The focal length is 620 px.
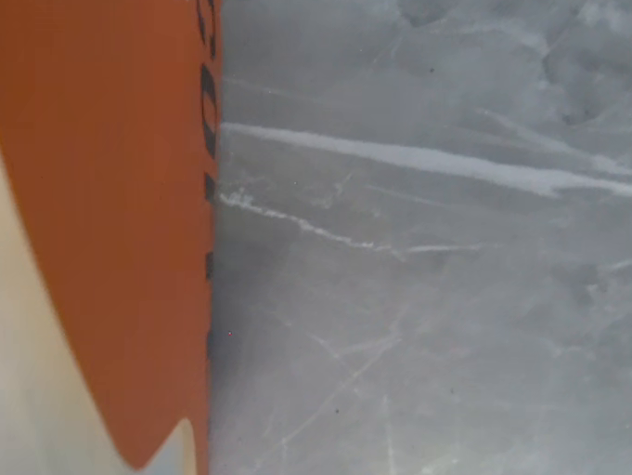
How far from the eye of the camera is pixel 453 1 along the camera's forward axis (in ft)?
0.535

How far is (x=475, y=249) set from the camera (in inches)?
6.36

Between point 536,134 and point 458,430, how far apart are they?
0.222 ft

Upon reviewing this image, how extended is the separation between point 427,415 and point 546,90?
0.076m

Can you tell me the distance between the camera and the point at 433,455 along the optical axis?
0.159 m

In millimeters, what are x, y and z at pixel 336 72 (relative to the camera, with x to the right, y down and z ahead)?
(3, -37, 160)

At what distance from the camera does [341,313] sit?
0.517 feet

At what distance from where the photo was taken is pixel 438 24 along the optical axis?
0.163 metres

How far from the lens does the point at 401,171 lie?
0.160 m

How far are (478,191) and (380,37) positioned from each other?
0.136 ft

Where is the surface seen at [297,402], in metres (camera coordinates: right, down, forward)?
(-0.006, 0.038, 0.156)

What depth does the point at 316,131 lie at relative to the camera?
0.159 metres

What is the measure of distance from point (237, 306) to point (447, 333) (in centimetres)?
5.0

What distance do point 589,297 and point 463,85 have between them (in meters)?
0.054

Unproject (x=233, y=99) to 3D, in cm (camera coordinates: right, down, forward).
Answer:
(-2.2, -3.2, 15.7)

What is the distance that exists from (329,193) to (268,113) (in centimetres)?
2.4

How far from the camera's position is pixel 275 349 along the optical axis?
0.156 metres

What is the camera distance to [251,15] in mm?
158
